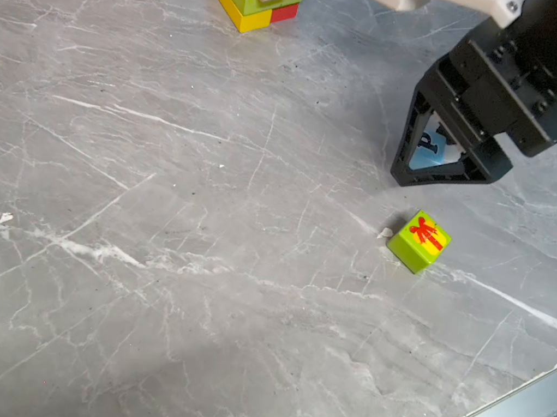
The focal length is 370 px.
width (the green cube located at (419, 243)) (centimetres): 3.4
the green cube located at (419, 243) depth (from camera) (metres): 0.247
